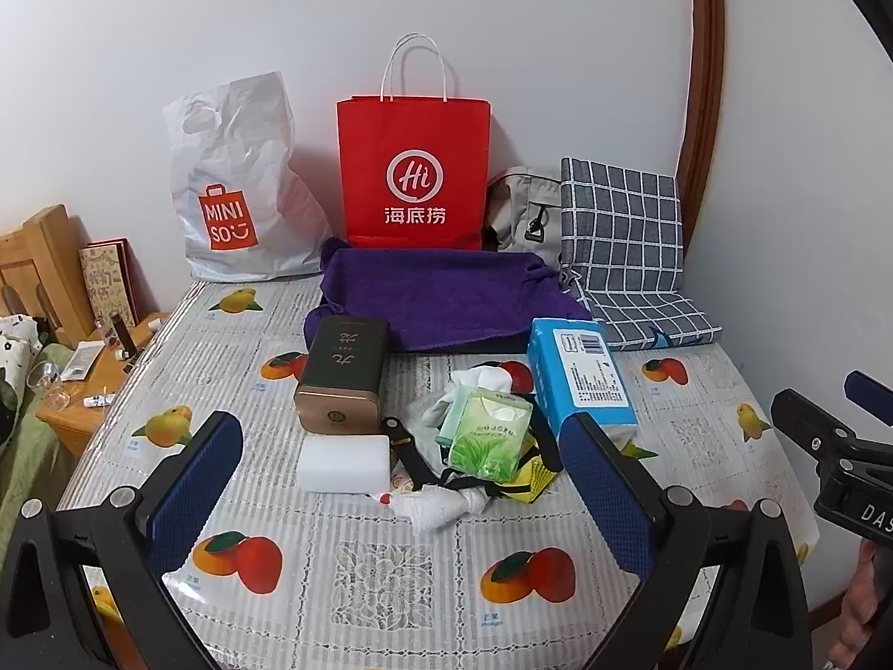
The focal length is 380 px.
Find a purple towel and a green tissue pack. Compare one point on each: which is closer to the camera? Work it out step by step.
Purple towel: pixel (444, 299), depth: about 56.0 cm
Green tissue pack: pixel (492, 428), depth: about 30.1 cm
Comparison: 30.1 < 56.0
Answer: green tissue pack
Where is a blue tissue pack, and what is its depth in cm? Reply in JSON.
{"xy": [574, 372], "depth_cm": 36.0}
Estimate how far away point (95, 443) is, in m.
0.32
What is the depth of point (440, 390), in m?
0.42
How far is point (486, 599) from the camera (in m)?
0.23
